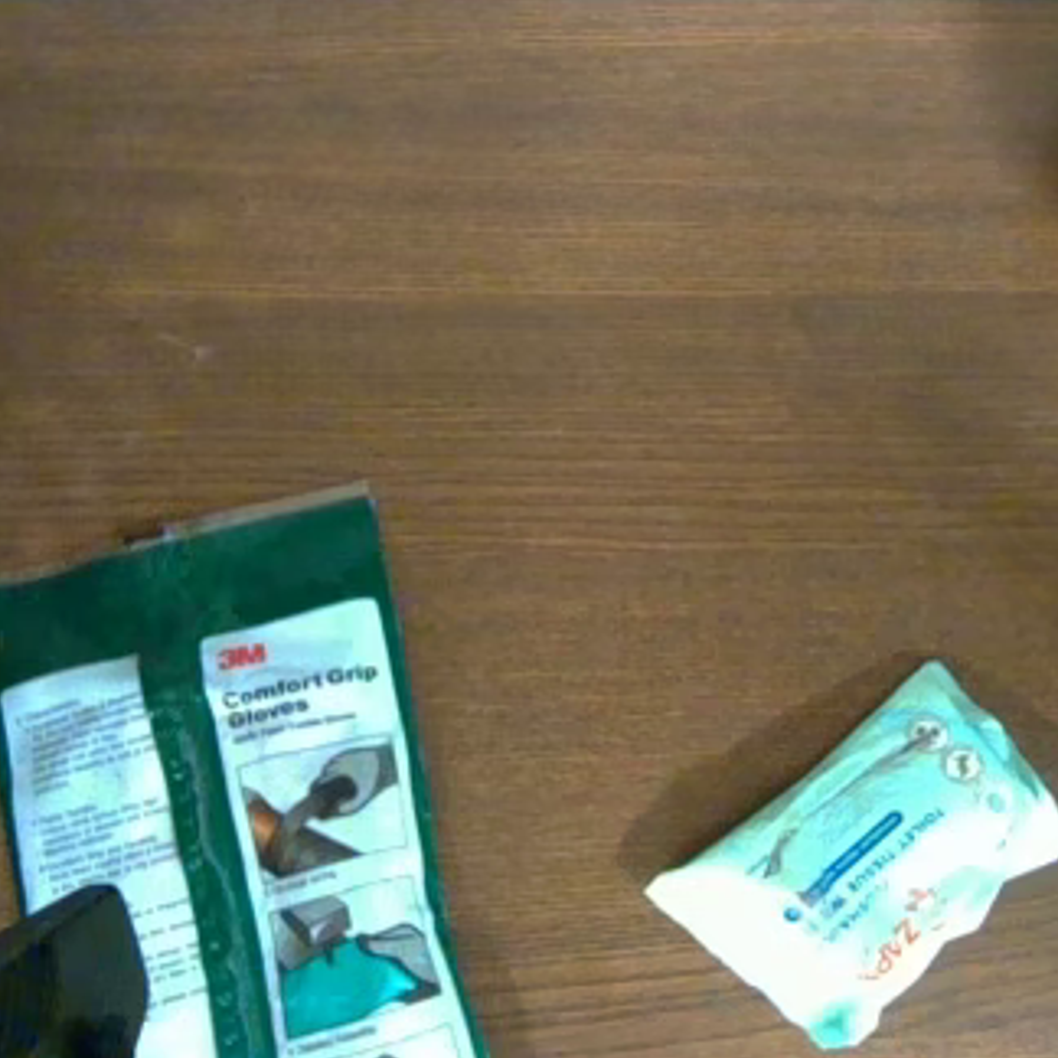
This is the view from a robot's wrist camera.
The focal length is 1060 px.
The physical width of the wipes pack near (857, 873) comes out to 6.6 cm.
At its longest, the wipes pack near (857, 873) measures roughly 11.4 cm.
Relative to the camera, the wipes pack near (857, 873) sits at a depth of 33.5 cm.
